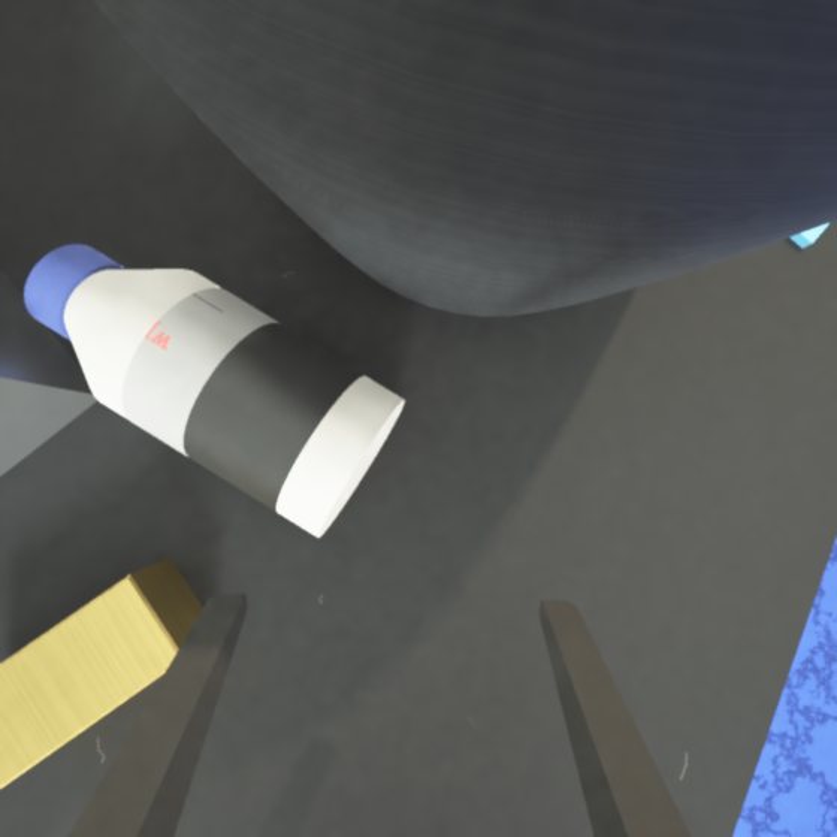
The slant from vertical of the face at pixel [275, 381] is 69°.
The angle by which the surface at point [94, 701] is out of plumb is 90°.
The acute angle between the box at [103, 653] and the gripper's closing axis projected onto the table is 37°.
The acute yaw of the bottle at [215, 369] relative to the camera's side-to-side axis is 31°.
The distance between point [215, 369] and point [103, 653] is 100 mm.
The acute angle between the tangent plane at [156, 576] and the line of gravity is 0°.
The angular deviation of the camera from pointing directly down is 4°.
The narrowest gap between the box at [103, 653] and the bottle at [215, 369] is 42 mm.
